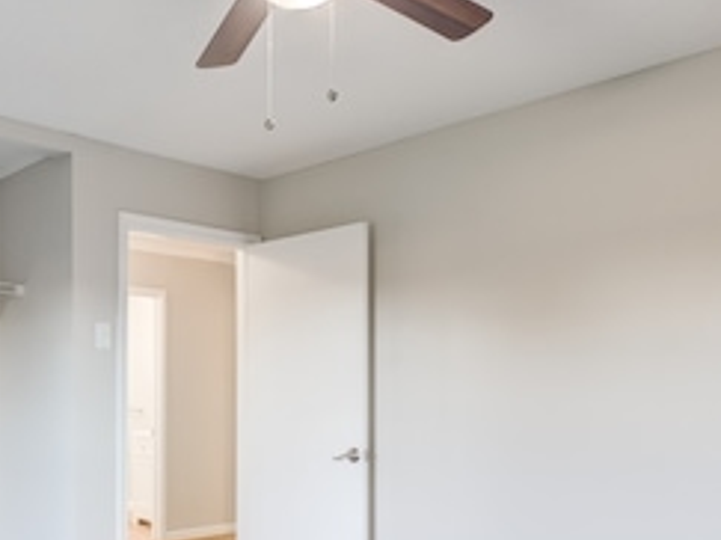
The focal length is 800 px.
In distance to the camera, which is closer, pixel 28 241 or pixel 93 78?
pixel 93 78

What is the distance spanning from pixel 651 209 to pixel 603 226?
179mm

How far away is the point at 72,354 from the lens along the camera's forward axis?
3.59 metres

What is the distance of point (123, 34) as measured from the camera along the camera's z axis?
2696 mm

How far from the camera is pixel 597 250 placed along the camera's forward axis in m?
3.31

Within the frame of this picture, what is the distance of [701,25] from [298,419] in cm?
238

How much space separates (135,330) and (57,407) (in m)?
3.29

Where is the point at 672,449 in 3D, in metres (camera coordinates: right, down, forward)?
(1.10, 0.67, 3.04)

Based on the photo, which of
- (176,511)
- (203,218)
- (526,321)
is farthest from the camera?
(176,511)

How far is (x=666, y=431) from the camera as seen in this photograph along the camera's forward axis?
3.06 m

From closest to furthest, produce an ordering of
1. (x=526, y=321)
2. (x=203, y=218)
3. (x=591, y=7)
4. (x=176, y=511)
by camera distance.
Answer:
1. (x=591, y=7)
2. (x=526, y=321)
3. (x=203, y=218)
4. (x=176, y=511)

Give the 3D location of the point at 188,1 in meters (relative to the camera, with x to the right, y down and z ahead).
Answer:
(-0.54, -0.79, 2.50)

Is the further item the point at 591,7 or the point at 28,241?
the point at 28,241

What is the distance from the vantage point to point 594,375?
3.25 metres

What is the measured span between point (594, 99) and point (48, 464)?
2874mm

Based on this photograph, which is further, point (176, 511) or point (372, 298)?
point (176, 511)

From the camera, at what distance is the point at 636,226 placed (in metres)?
3.22

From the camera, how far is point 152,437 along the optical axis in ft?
20.6

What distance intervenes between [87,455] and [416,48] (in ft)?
7.41

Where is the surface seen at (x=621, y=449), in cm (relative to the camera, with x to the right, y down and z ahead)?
(96, 70, 314)

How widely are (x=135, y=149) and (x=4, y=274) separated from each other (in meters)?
1.02

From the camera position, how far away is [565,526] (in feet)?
10.6

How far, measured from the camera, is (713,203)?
306 centimetres
